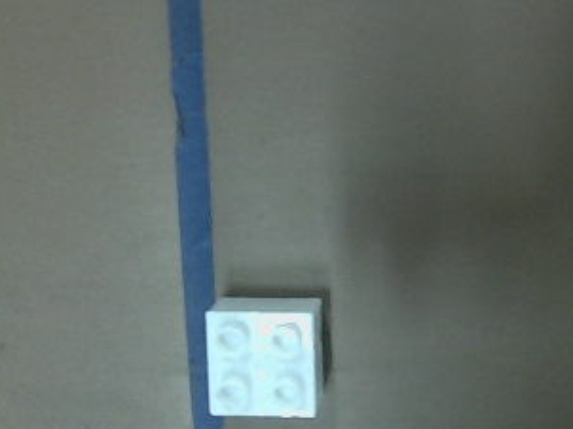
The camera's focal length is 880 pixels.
(1) Give me the depth of point x=325, y=414.
(a) 130.5 cm (b) 47.0 cm (c) 78.3 cm (d) 28.2 cm
Solution: (d)
(2) How far is point x=325, y=405 from where the picture was taken?
(a) 59.2 cm (b) 13.4 cm (c) 124.7 cm (d) 28.2 cm
Solution: (d)
(3) please estimate depth for point x=241, y=215
(a) 42.6 cm (b) 11.9 cm (c) 27.9 cm (d) 18.2 cm
Solution: (c)
(4) Let me check the distance from point x=135, y=154 to point x=325, y=405.
(a) 18.0 cm (b) 9.9 cm
Solution: (b)
(5) quick q: point x=572, y=278 under 55 cm from the cam?
(a) No (b) Yes
Solution: (b)
